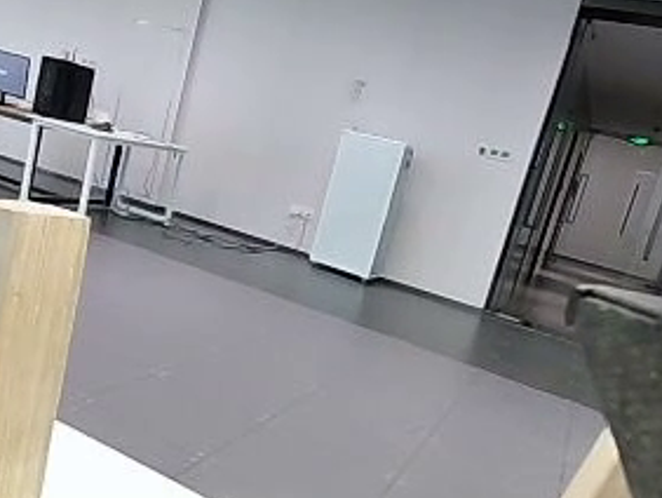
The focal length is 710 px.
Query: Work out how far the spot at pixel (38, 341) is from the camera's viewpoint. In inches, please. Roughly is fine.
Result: Depth: 8 in.
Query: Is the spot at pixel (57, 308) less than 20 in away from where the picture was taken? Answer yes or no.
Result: yes
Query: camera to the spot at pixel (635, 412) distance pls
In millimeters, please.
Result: Its depth is about 85 mm.
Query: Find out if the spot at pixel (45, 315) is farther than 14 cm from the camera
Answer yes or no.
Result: yes
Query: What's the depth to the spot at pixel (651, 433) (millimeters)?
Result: Roughly 82 mm.
